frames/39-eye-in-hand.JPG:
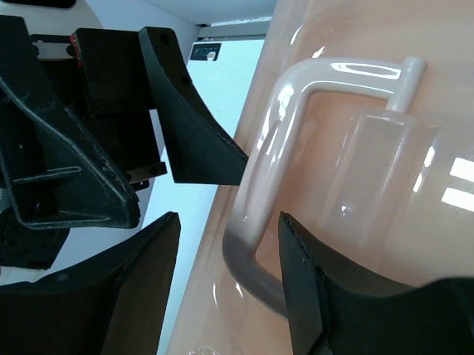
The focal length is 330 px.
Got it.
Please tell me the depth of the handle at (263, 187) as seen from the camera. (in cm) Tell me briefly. About 14.5cm.
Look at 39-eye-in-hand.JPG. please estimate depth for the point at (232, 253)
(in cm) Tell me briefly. Estimated at 15.2cm.
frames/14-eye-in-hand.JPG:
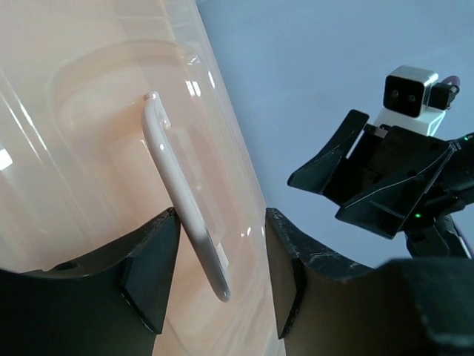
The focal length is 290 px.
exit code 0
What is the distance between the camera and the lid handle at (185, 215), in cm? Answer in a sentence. The depth is 13.9cm.
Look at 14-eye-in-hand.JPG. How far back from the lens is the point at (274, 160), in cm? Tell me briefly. Roughly 76.3cm from the viewpoint.
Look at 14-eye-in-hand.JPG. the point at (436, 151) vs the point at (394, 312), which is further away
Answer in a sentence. The point at (436, 151) is the more distant one.
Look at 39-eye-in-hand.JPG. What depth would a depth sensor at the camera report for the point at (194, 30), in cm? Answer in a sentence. I'd say 72.9cm.
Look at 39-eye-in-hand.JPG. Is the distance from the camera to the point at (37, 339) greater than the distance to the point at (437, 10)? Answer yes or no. No
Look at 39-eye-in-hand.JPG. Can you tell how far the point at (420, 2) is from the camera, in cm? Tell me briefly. 12.8cm from the camera.
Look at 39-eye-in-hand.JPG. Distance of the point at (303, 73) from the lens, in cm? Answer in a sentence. It's about 13.9cm away.
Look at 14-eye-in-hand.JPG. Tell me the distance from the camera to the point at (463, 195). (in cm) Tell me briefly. About 32.7cm from the camera.
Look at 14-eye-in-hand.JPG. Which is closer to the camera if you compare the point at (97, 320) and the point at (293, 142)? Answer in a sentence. I'd say the point at (97, 320).
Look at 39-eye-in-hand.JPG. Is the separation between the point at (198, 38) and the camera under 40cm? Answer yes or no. No
